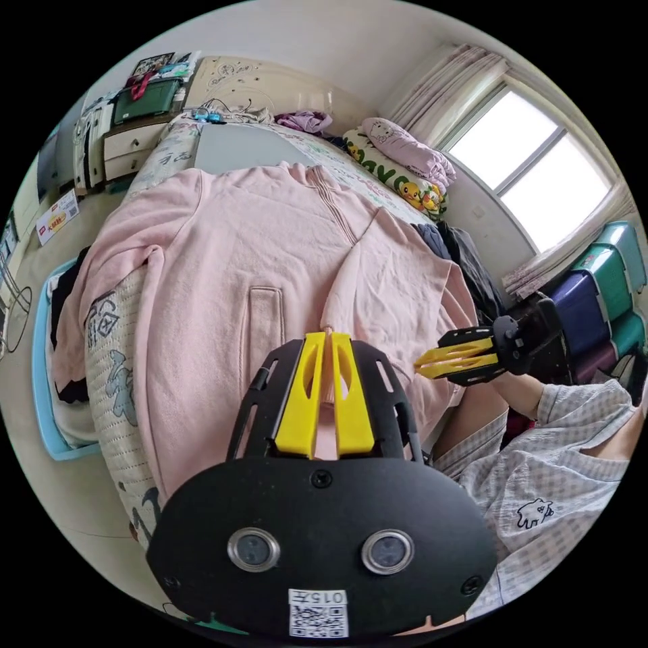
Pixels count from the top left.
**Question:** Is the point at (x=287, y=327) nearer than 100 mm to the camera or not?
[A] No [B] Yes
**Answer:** A

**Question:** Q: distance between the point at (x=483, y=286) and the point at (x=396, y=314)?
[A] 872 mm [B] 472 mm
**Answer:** B

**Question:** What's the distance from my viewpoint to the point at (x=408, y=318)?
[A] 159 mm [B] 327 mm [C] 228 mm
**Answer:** B

